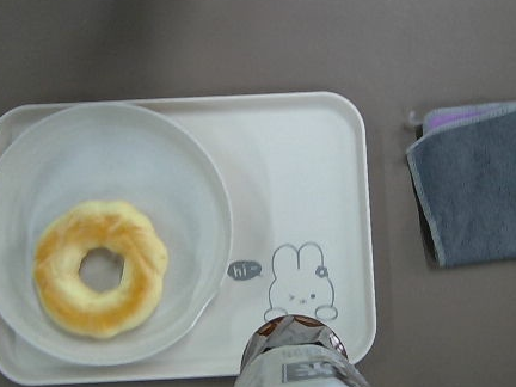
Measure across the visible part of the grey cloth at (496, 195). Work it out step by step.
Real size: about 12.7 cm
Edge pixels: (485, 104), (504, 258)
Size in pixels = sqrt((504 - 485)^2 + (258 - 104)^2) = 155 px
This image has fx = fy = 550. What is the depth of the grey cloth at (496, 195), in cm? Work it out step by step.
Distance = focal length * real size / size in pixels = 550 * 12.7 / 155 = 45.1 cm
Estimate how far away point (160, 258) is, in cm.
42.6
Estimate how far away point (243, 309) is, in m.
0.45
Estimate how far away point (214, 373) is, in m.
0.45
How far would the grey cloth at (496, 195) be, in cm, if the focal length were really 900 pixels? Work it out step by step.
Distance = focal length * real size / size in pixels = 900 * 12.7 / 155 = 73.7 cm
